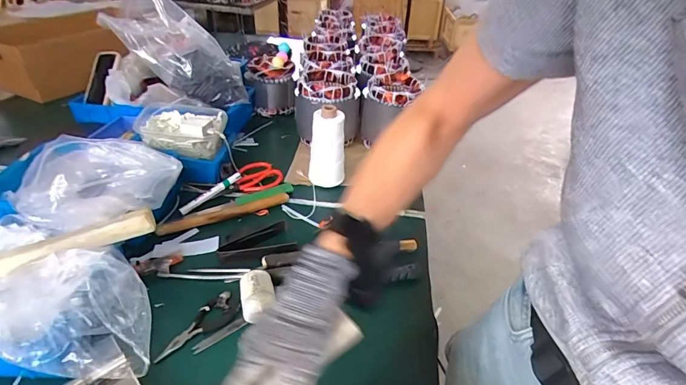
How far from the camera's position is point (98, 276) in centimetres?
50.2

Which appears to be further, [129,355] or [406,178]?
[129,355]

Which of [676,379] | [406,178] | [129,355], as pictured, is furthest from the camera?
[129,355]

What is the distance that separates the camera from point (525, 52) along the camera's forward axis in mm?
277

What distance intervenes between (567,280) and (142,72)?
3.300 ft

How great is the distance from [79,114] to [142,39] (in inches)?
12.07

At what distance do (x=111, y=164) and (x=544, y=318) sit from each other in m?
0.646

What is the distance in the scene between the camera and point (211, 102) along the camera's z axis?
0.873 m

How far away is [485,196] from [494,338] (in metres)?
1.773

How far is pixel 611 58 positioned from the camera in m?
0.199

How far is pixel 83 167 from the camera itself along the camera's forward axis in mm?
630

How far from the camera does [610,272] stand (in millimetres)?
215

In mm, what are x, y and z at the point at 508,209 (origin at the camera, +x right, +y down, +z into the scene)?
(877, 89, 2051)

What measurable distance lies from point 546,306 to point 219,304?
1.451 ft

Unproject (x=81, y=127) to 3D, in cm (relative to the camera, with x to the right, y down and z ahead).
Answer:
(-66.0, -16.4, 97.4)

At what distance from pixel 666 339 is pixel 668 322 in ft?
0.035

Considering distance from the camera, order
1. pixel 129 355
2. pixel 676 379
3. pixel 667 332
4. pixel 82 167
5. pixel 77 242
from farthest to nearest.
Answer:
pixel 82 167, pixel 77 242, pixel 129 355, pixel 676 379, pixel 667 332

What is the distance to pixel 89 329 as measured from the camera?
0.460 m

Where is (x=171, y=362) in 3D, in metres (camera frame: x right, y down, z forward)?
(-0.223, 0.221, 0.501)

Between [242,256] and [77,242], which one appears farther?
[242,256]

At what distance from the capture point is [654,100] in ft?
0.624

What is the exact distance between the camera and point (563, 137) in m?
2.479

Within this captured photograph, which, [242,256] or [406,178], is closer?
[406,178]
